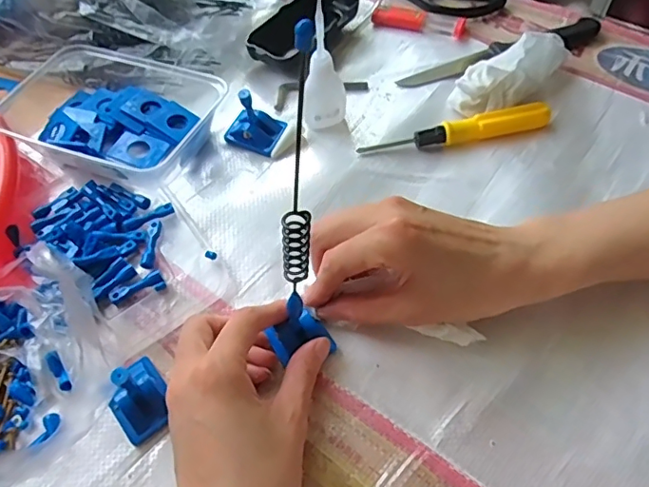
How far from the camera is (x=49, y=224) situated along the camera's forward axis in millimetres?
384

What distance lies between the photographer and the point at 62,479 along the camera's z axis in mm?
296

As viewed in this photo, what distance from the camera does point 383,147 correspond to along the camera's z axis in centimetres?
41.1

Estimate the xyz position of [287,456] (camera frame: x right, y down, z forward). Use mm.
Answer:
(-18, 102, 257)

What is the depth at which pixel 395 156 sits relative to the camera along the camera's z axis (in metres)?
0.411

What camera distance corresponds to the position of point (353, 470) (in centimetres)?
29.2

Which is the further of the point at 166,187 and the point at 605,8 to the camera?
the point at 605,8

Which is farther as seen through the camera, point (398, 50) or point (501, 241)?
point (398, 50)

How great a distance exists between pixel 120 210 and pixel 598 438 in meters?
0.335

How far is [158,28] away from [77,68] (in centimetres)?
8.8

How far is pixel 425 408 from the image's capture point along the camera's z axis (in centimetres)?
31.0

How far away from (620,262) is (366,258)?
14.3 cm

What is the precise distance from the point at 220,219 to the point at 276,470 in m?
0.193

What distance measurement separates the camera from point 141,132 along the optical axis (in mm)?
425

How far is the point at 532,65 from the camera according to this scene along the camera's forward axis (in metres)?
0.432

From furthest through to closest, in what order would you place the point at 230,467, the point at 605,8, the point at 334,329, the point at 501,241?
the point at 605,8 > the point at 334,329 > the point at 501,241 > the point at 230,467

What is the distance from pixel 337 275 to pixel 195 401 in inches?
4.11

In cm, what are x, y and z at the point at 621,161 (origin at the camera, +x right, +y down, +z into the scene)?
(21.6, -6.0, 40.5)

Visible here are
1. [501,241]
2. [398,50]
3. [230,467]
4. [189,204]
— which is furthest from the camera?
[398,50]

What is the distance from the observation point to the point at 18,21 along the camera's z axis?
447 mm

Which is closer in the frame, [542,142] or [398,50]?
[542,142]

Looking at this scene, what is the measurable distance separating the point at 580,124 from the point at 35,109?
47.3 cm

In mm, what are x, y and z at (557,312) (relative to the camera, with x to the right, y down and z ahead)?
(142, 42, 337)
